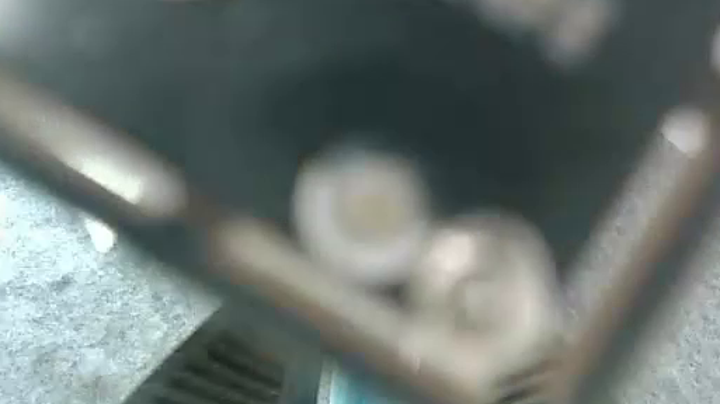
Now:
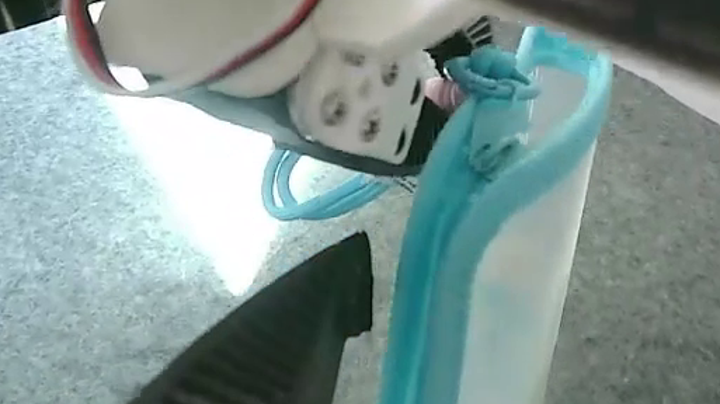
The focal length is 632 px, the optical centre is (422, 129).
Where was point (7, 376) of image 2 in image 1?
out of view
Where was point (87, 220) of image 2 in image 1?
out of view
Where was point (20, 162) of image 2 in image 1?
out of view
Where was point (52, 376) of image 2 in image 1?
out of view
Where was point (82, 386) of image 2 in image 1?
out of view
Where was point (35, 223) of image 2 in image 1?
out of view
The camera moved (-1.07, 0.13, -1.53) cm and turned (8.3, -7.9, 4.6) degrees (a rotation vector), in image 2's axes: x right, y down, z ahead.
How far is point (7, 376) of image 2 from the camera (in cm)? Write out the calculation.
In image 1: out of view, so can't triangulate
Depth by eye ≈ 31.4 cm
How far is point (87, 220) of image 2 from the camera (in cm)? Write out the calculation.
In image 1: out of view, so can't triangulate
Depth by eye ≈ 37.8 cm
